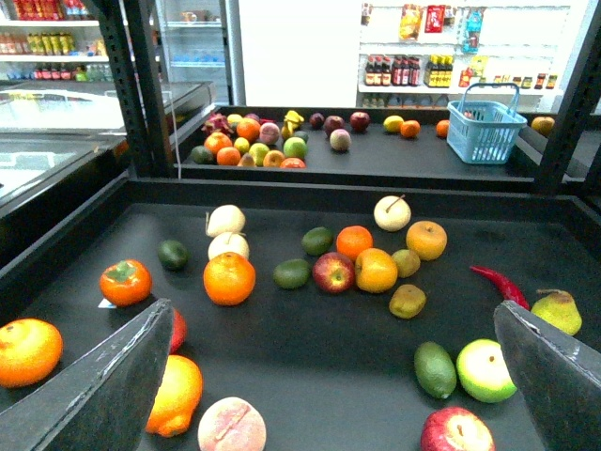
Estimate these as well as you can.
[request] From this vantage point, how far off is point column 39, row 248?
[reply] 0.744 metres
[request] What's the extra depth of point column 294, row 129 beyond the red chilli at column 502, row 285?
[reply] 1.018 metres
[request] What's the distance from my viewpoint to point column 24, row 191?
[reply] 0.853 metres
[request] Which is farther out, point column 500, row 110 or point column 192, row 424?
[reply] Point column 500, row 110
